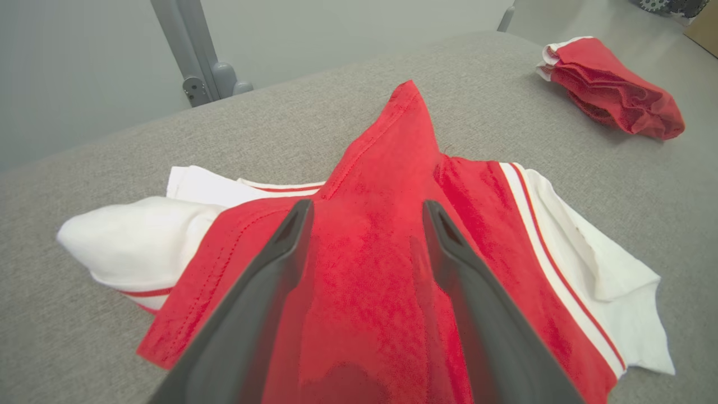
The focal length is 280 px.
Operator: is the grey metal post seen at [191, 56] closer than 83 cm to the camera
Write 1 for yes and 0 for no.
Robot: 1
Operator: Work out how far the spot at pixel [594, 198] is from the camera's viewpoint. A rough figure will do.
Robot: Somewhere near 23 cm.
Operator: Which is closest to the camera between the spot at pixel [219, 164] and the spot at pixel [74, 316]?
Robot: The spot at pixel [74, 316] sits closer.
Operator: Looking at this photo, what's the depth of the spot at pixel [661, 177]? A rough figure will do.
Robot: The depth is 27 cm.
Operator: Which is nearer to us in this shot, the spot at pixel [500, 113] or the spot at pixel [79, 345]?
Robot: The spot at pixel [79, 345], by the look of it.
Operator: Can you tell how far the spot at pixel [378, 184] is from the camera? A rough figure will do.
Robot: Looks like 18 cm.
